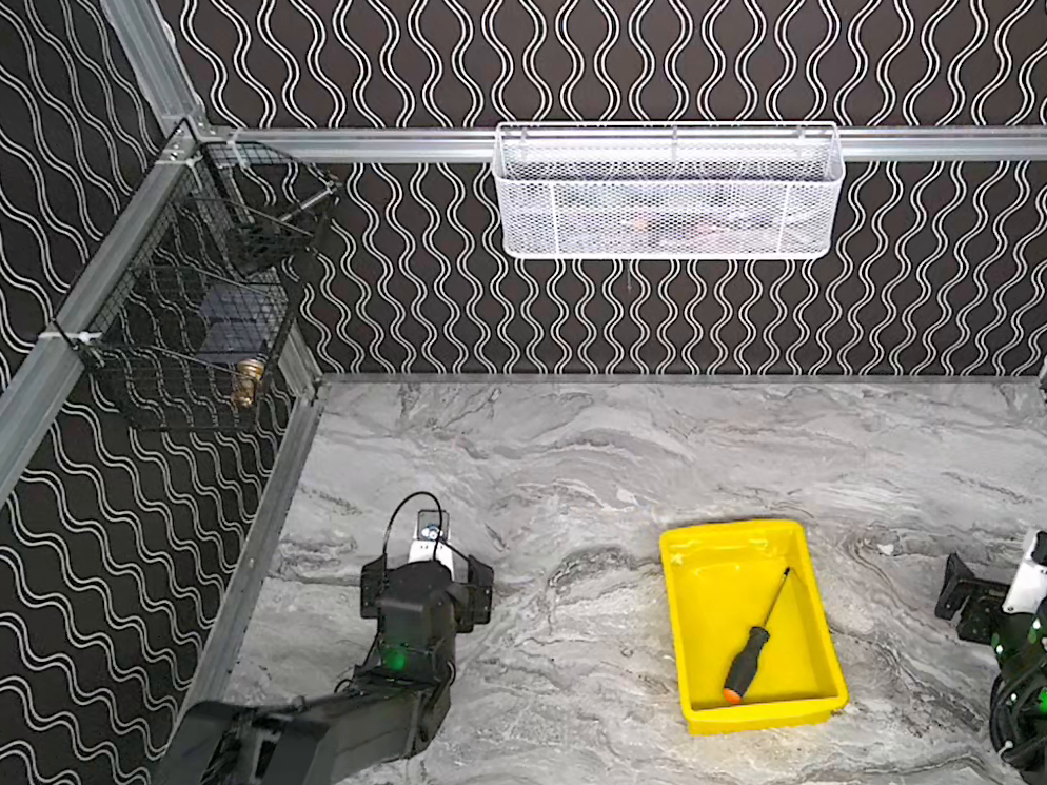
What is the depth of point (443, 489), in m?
1.106
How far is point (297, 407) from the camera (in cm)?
126.3
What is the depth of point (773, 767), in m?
0.865
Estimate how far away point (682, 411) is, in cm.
118.7
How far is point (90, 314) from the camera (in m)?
0.737
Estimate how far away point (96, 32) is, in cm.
80.6
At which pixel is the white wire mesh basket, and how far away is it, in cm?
(683, 192), 61.4 cm
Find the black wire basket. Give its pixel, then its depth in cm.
(192, 325), 95.8 cm
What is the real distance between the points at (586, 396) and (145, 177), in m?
0.613
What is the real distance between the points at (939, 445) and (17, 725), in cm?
112.9
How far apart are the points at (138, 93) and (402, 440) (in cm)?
51.7
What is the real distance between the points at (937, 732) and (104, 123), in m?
1.108
